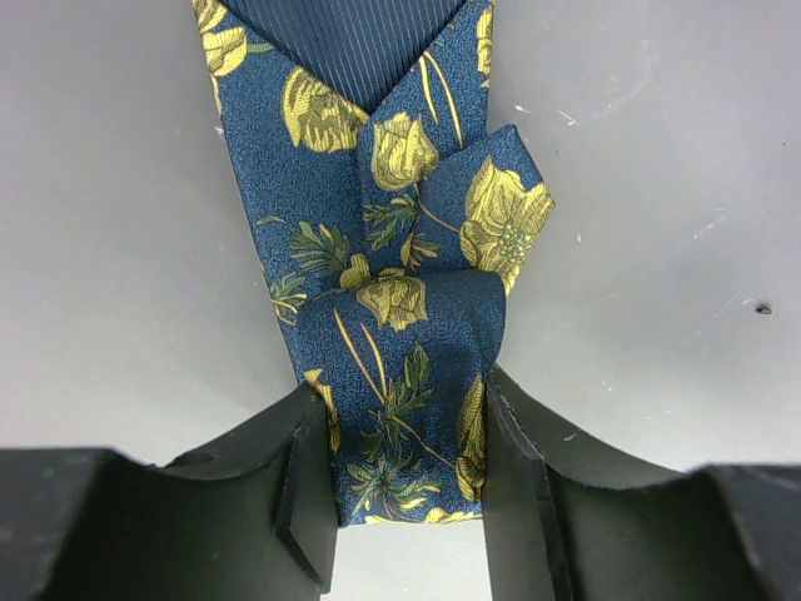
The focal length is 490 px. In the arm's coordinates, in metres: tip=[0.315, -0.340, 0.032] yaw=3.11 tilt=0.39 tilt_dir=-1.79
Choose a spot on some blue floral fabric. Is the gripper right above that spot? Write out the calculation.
Blue floral fabric: pixel (396, 218)
Going straight down, the gripper lands at: (409, 364)
Error right in the image ≈ -0.002 m
Error up in the image ≈ 0.045 m
Image right, in the arm's axes = (cos(yaw), sin(yaw)) = (cos(3.11), sin(3.11)) = (-1.000, 0.032)
Image up, in the arm's axes = (-sin(yaw), cos(yaw)) = (-0.032, -1.000)
Move = error right × image right + error up × image up = -0.002 × (-1.000, 0.032) + 0.045 × (-0.032, -1.000) = (0.001, -0.045) m
Target = tip + move = (0.315, -0.340) + (0.001, -0.045) = (0.316, -0.385) m
Distance to move = √(0.001² + (-0.045)²) = 0.045 m
Lined up (within 0.02 m)? 0.045 ≥ 0.02, so no
